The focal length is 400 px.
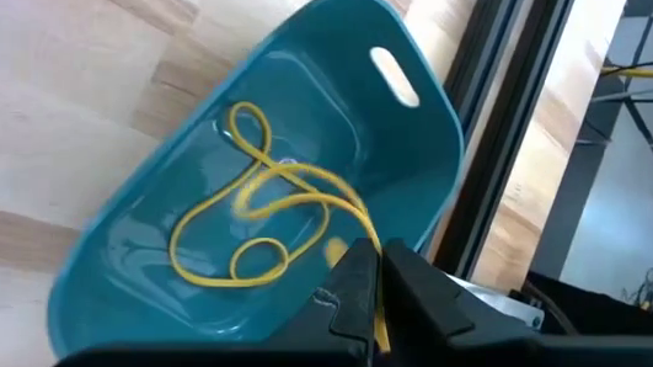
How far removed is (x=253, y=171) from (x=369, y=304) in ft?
0.427

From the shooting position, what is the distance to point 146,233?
0.169 metres

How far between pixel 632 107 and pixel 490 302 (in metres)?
2.775

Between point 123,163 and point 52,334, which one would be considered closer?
point 52,334

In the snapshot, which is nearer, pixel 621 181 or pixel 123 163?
pixel 123 163

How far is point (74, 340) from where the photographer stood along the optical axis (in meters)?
0.114

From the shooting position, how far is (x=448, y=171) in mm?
191

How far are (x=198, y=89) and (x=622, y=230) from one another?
313.7 cm

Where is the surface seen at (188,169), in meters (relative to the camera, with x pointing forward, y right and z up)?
(0.174, -0.059, 0.006)

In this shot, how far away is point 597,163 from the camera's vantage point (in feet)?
7.215

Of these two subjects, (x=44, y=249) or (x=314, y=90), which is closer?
(x=44, y=249)

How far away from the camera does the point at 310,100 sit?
0.199 m

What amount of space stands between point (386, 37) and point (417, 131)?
2.06 inches

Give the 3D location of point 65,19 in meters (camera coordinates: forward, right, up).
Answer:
(0.146, -0.093, 0.058)

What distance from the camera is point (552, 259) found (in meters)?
2.083

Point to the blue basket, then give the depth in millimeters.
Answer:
[360, 83], 192 millimeters

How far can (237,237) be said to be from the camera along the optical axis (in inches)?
7.52

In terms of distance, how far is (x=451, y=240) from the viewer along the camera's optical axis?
0.271m
